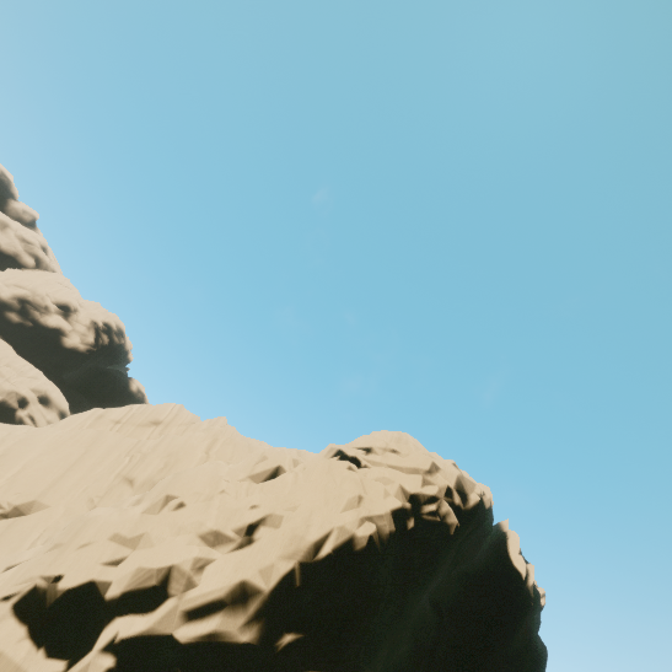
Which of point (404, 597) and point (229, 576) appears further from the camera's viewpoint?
point (404, 597)

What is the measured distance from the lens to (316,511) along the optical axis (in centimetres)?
1333

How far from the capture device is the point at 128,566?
473 inches

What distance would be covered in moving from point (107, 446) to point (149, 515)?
1503cm

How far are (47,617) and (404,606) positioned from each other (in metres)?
11.6

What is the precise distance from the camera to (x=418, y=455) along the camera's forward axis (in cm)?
1847

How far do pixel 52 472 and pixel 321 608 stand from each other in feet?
62.5

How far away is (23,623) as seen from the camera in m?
11.3

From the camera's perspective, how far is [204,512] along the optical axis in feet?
45.2

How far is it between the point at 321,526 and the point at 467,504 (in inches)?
325

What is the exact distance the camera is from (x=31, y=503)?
19376 mm

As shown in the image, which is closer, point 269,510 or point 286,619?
point 286,619

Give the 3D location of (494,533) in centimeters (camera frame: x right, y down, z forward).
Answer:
(857, 1086, 2180)

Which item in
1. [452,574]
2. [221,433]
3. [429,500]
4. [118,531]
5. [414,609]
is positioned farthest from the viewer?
[221,433]

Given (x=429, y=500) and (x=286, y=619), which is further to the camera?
(x=429, y=500)

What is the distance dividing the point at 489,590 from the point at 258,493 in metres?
11.6

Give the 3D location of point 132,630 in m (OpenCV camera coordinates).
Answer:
(-5.89, 8.51, 10.85)

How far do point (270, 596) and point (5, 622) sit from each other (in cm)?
806

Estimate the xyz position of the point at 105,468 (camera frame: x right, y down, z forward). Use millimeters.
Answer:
(-14437, 8327, 23551)

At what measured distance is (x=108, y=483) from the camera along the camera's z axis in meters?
21.5

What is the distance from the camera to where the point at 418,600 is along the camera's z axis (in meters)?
14.9

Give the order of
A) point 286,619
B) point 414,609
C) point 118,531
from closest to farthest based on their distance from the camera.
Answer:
point 286,619 → point 118,531 → point 414,609

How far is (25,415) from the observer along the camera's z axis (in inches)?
2328
